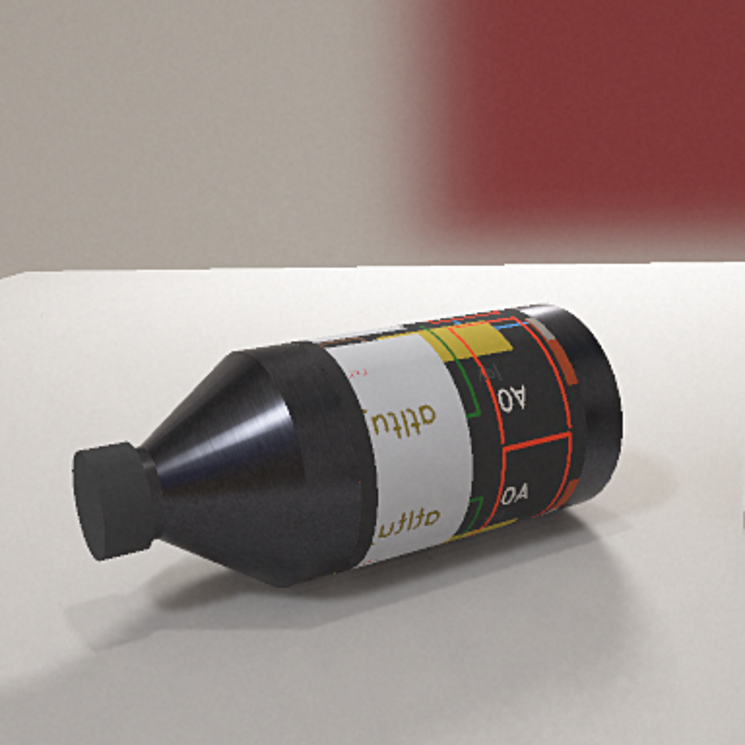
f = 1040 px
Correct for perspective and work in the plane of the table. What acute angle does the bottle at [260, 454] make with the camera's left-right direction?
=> 30 degrees
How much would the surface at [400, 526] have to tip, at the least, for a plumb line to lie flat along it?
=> 25 degrees
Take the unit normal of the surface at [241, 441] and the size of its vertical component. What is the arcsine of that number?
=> 30 degrees
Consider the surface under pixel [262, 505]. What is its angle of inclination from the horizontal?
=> 90 degrees
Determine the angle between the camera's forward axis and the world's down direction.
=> 76 degrees
